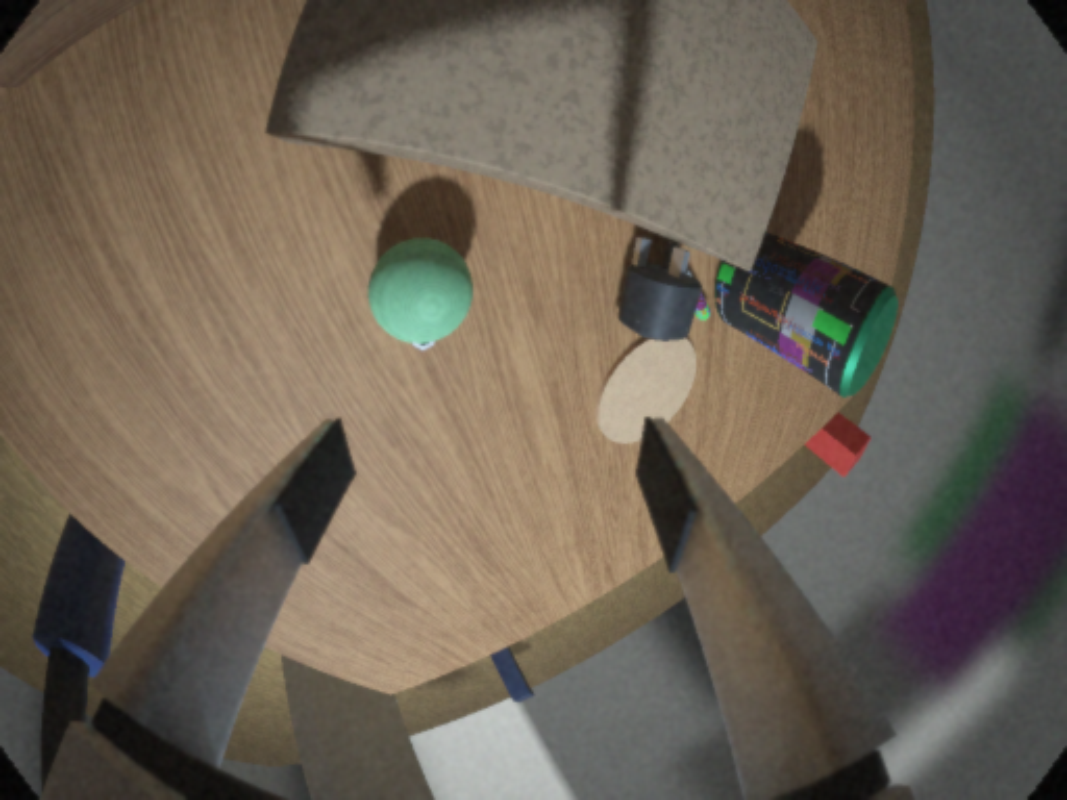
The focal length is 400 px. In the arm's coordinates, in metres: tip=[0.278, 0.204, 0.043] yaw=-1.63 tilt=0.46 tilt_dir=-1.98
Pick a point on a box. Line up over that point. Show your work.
Box: pixel (567, 101)
Spot straight below the gripper: (430, 342)
Offset right in the picture ≈ 0.042 m
Offset up in the picture ≈ 0.083 m
Picture right, in the arm's axes = (cos(yaw), sin(yaw)) = (cos(-1.63), sin(-1.63)) = (-0.059, -0.998)
Picture up, in the arm's axes = (-sin(yaw), cos(yaw)) = (0.998, -0.059)
Move = offset right × picture right + offset up × picture up = 0.042 × (-0.059, -0.998) + 0.083 × (0.998, -0.059) = (0.080, -0.047) m
Target = tip + move = (0.278, 0.204) + (0.080, -0.047) = (0.358, 0.157) m
Length of the move = √(0.080² + (-0.047)²) = 0.093 m
Lined up to begin with (within 0.02 m)? 0.093 ≥ 0.02, so no
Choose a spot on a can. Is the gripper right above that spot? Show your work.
Can: pixel (809, 311)
Spot straight below the gripper: (430, 342)
Offset right in the picture ≈ 0.188 m
Offset up in the picture ≈ 0.002 m
Picture right, in the arm's axes = (cos(yaw), sin(yaw)) = (cos(-1.63), sin(-1.63)) = (-0.059, -0.998)
Picture up, in the arm's axes = (-sin(yaw), cos(yaw)) = (0.998, -0.059)
Move = offset right × picture right + offset up × picture up = 0.188 × (-0.059, -0.998) + 0.002 × (0.998, -0.059) = (-0.009, -0.188) m
Target = tip + move = (0.278, 0.204) + (-0.009, -0.188) = (0.269, 0.016) m
Length of the move = √((-0.009)² + (-0.188)²) = 0.188 m
Lined up (within 0.02 m)? 0.188 ≥ 0.02, so no
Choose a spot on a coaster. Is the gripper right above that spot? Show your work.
Coaster: pixel (644, 386)
Spot straight below the gripper: (430, 342)
Offset right in the picture ≈ 0.137 m
Offset up in the picture ≈ -0.075 m
Picture right, in the arm's axes = (cos(yaw), sin(yaw)) = (cos(-1.63), sin(-1.63)) = (-0.059, -0.998)
Picture up, in the arm's axes = (-sin(yaw), cos(yaw)) = (0.998, -0.059)
Move = offset right × picture right + offset up × picture up = 0.137 × (-0.059, -0.998) + (-0.075) × (0.998, -0.059) = (-0.083, -0.132) m
Target = tip + move = (0.278, 0.204) + (-0.083, -0.132) = (0.195, 0.072) m
Length of the move = √((-0.083)² + (-0.132)²) = 0.156 m
Lined up (within 0.02 m)? 0.156 ≥ 0.02, so no
